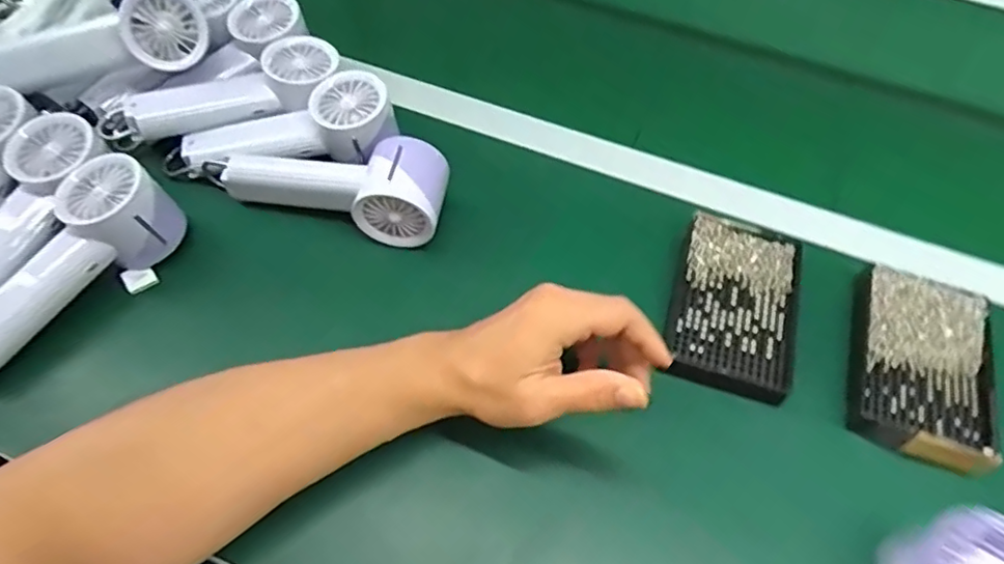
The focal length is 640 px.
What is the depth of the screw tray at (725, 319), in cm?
48.4
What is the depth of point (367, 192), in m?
0.47
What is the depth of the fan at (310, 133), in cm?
53.0
